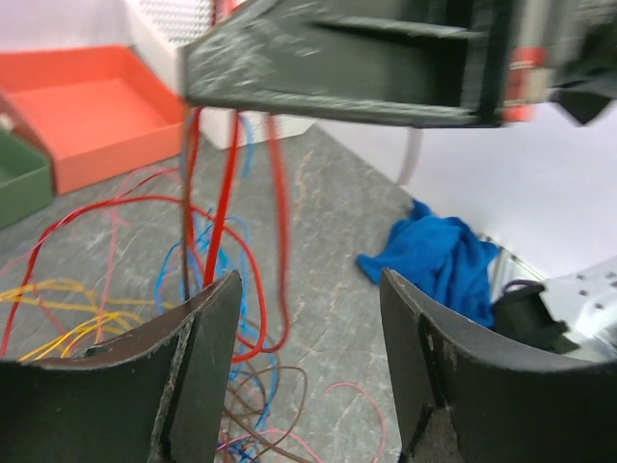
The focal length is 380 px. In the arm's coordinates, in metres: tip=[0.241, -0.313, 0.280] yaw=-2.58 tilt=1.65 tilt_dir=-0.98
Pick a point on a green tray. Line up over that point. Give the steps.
Green tray: at (26, 188)
Going straight down, the gripper lands at: (199, 452)
Gap right in the picture ~ -0.219 m
Gap up in the picture ~ 0.199 m
Picture right, in the arm's axes = (cos(yaw), sin(yaw)) = (cos(-2.58), sin(-2.58)) = (-0.846, -0.533)
Picture up, in the arm's axes = (-sin(yaw), cos(yaw)) = (0.533, -0.846)
Move = gap right * picture right + gap up * picture up = -0.219 * (-0.846, -0.533) + 0.199 * (0.533, -0.846) = (0.291, -0.052) m
Target = tip + move = (0.241, -0.313) + (0.291, -0.052) = (0.532, -0.365) m
Distance to move = sqrt(0.291**2 + (-0.052)**2) = 0.296 m
Lined up before the move (within 0.02 m)? 0.296 >= 0.02, so no
